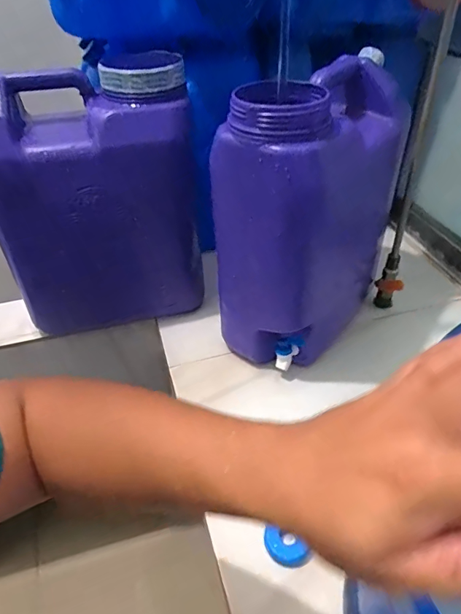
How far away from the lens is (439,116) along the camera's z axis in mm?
848

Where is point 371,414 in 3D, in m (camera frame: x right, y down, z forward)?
(0.072, 0.055, 0.223)

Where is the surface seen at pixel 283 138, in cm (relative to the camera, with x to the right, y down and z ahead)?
(5.9, -18.8, 48.5)

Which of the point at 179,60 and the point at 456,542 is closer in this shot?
the point at 456,542

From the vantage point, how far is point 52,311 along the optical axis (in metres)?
0.899

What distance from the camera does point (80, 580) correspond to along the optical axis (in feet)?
4.350

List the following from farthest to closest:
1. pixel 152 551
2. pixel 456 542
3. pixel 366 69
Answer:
pixel 152 551 > pixel 366 69 > pixel 456 542

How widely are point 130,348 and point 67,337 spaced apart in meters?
0.121

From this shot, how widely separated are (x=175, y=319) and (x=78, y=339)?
0.189 m

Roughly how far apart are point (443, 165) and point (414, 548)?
86.2 cm

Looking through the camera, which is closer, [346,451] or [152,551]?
[346,451]

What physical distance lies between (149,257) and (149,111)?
0.936ft

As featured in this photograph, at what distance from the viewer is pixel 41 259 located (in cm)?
83.3

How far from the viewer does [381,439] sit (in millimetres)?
209

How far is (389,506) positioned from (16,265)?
0.816 metres

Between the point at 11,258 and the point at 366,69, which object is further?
the point at 11,258

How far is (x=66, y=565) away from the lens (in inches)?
52.84

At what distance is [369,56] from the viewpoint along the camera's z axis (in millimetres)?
632

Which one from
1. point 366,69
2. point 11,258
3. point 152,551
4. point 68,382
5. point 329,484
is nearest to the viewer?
point 329,484

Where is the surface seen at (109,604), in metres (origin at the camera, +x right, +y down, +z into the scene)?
(-0.361, 0.892, 1.301)

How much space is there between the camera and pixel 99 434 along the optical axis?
317 mm

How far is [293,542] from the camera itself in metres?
0.517

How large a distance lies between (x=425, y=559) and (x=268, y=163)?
0.417 meters
